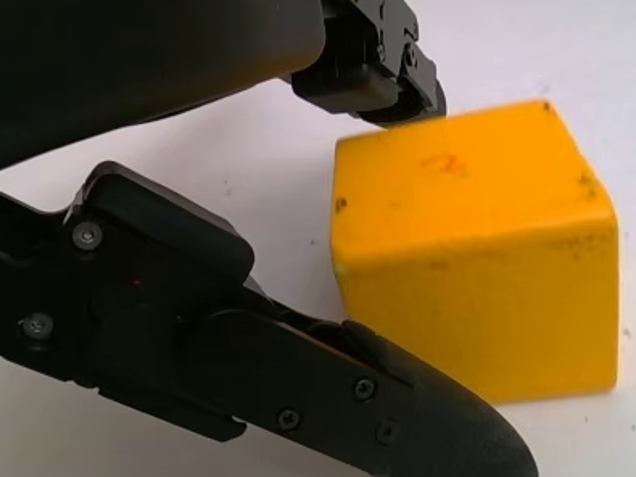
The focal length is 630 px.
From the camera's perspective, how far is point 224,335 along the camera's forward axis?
0.270 ft

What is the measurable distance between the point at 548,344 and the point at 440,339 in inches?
0.77

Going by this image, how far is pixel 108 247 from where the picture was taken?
7.6 centimetres

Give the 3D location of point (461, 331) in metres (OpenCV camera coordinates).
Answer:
(0.026, 0.016, 0.117)

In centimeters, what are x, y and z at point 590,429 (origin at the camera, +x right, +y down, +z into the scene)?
(5.1, 3.6, 12.5)

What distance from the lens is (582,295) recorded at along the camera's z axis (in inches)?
4.36

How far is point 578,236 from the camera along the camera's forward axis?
0.10 m

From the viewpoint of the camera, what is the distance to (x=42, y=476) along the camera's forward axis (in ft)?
0.47

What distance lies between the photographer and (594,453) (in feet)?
0.40

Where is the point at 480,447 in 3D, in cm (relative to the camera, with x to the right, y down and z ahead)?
(2.4, 3.1, 9.9)

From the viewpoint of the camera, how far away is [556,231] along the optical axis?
102 mm

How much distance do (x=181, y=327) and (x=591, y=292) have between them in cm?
7.0

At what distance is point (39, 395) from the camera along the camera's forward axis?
0.16m

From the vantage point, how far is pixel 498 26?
0.798 ft
